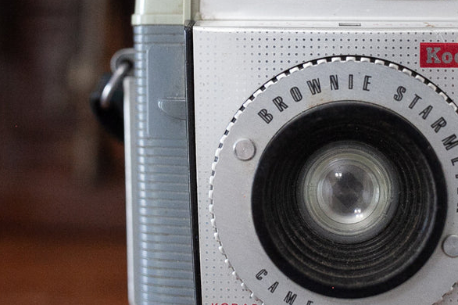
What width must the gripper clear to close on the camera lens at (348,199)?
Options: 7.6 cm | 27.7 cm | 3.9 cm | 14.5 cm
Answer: 3.9 cm
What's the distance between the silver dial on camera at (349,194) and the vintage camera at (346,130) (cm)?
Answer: 1.4 cm
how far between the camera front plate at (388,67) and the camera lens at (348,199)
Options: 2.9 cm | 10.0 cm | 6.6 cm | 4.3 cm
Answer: 2.9 cm
